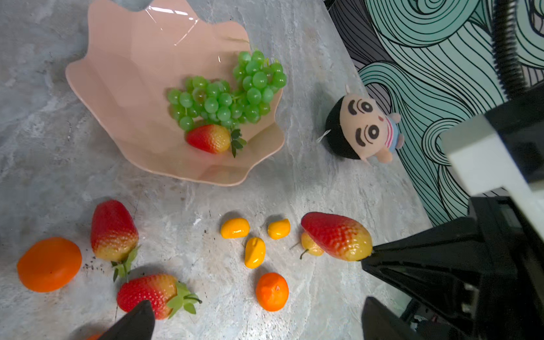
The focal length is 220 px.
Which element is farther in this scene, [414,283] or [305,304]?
[305,304]

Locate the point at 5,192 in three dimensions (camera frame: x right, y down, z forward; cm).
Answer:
(-25.5, 2.0, 19.3)

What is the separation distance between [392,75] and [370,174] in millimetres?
287

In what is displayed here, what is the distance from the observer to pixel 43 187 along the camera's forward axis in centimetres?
20.9

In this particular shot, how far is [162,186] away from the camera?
0.875 feet

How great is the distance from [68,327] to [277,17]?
590mm

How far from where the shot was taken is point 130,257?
0.211 metres

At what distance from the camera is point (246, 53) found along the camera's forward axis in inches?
11.94

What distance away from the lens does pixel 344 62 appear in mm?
587

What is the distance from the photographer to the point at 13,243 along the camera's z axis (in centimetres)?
18.5

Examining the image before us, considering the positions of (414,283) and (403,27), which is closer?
(414,283)

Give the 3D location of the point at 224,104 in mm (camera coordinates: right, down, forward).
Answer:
(-64, -80, 292)

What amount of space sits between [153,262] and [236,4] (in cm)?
46.6

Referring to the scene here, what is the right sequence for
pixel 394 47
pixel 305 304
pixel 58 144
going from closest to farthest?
pixel 58 144, pixel 305 304, pixel 394 47

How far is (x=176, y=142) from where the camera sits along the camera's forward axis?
28.3cm

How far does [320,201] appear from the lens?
390 mm

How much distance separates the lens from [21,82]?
0.229 m

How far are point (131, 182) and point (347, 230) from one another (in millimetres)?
242

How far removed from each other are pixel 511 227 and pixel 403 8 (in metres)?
0.587

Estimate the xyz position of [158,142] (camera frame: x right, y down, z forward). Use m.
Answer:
(-0.138, -0.031, 0.262)

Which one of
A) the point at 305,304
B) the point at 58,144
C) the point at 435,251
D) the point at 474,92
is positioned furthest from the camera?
the point at 474,92

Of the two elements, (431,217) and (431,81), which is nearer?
(431,81)

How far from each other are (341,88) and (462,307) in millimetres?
467
